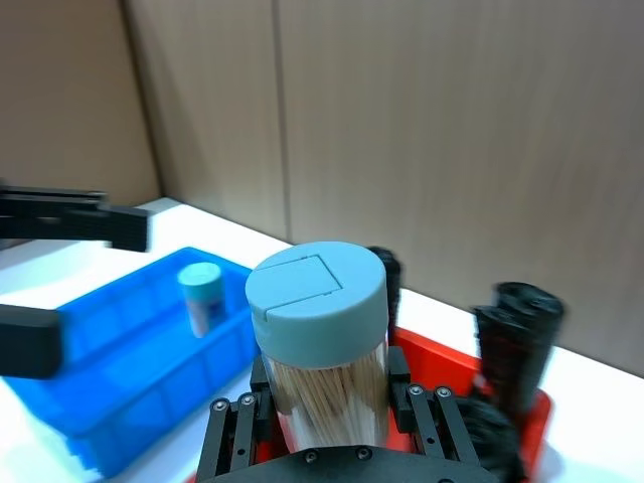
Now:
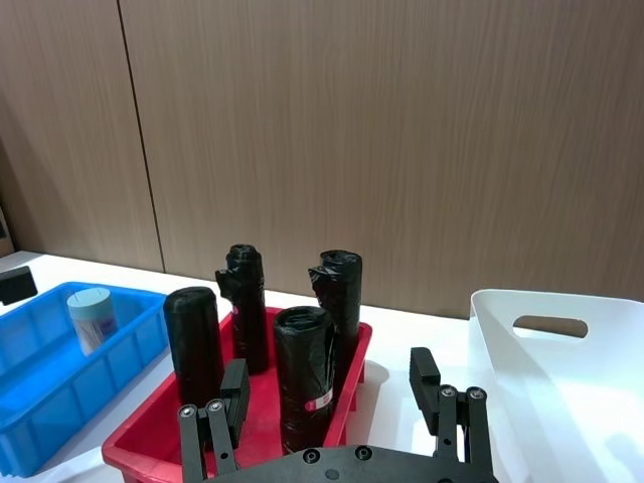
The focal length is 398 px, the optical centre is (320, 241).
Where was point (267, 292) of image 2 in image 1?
[400, 289]
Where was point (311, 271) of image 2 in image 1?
[479, 312]
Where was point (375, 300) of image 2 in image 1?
hidden
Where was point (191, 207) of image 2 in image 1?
[325, 176]
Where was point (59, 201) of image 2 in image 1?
[198, 153]
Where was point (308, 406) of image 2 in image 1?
out of view
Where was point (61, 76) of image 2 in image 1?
[207, 17]
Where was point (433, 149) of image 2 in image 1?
out of view
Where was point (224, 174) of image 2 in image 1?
[369, 140]
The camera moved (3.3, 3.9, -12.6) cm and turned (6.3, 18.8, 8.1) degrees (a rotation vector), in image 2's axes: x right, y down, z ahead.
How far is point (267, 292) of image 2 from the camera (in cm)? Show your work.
Match in image 1: (400, 289)
Lens distortion: small
Corrected for the turn = (400, 289) rotated by (-6.3, -18.8, -8.1) degrees = (278, 331)
Shift in y = 331 - 292 = 39 px
Pixels from centre = 331 - 241 = 90 px
Depth = (focal length · move down - pixels from centre · move ahead) / shift = (398 · 3.9 - 90 · (-12.6)) / 39 = (1552.2 - (-1134)) / 39 = 2686.2 / 39 = 68.9 cm
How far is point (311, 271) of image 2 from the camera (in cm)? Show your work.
Match in image 1: (479, 312)
Lens distortion: small
Corrected for the turn = (479, 312) rotated by (-6.3, -18.8, -8.1) degrees = (354, 338)
Shift in y = 338 - 271 = 67 px
Pixels from centre = 338 - 241 = 97 px
Depth = (focal length · move down - pixels from centre · move ahead) / shift = (398 · 3.9 - 97 · (-12.6)) / 67 = (1552.2 - (-1222.2)) / 67 = 2774.4 / 67 = 41.4 cm
